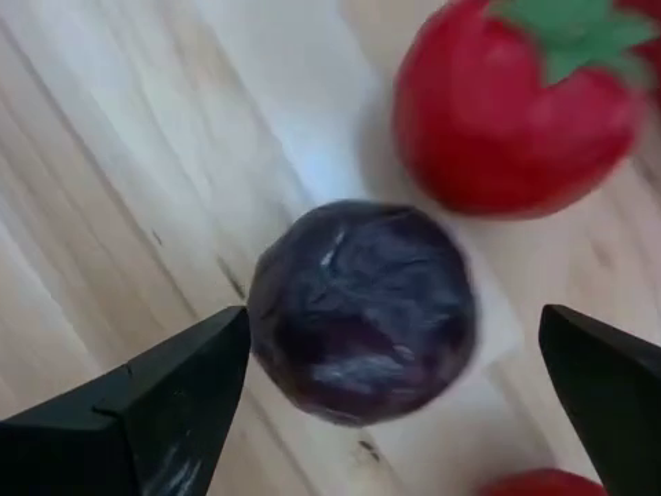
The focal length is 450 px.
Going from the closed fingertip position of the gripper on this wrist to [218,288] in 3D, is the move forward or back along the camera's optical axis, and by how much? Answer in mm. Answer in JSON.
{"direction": "forward", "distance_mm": 45}

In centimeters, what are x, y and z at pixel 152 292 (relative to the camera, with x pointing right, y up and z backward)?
(-5.9, -1.5, -15.1)

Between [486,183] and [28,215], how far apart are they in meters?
0.14

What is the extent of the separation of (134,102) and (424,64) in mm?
96

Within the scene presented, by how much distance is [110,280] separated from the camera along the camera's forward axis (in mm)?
149

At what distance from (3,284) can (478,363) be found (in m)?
0.16

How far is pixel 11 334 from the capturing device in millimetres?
145

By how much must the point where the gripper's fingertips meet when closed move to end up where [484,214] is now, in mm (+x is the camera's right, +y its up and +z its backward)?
(28, 29, -18)

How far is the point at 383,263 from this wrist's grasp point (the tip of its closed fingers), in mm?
16

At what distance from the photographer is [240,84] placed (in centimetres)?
15.6

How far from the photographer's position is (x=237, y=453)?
0.15m

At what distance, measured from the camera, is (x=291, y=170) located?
0.16 m

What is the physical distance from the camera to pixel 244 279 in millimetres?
155

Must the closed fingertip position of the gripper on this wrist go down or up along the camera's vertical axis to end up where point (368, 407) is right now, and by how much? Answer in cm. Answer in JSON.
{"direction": "down", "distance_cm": 2.1}

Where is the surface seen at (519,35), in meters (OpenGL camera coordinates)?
(0.045, 0.051, -0.104)

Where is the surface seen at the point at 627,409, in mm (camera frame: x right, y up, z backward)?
(52, -28, -75)

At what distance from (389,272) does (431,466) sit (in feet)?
0.30

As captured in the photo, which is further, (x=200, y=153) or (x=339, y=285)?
(x=200, y=153)

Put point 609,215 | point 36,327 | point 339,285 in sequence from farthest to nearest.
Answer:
point 609,215, point 36,327, point 339,285

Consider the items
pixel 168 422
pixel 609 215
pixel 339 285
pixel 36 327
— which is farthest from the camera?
pixel 609 215

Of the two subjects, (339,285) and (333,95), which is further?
(333,95)

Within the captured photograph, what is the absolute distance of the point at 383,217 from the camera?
11.9cm

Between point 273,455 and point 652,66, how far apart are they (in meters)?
0.20

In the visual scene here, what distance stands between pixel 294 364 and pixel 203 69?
105 mm

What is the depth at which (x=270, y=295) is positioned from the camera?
0.384ft

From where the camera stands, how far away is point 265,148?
0.16 meters
